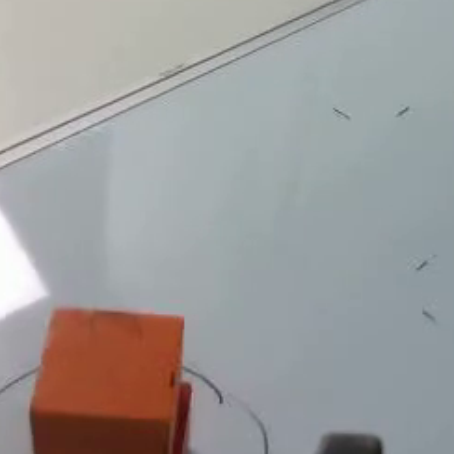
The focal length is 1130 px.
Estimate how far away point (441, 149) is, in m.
0.72
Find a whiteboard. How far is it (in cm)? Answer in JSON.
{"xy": [440, 222], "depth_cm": 66.7}
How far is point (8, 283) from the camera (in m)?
0.58
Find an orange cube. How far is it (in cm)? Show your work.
Location: (105, 395)
Edge pixels: (35, 394), (178, 405)
Apparent size = sqrt((178 - 35)^2 + (405 - 394)^2) = 143 px
Actual size ≈ 5.1 cm
Distance = focal length * actual size / apparent size = 1130 * 5.1 / 143 = 40.3 cm
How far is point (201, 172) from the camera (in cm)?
66.3
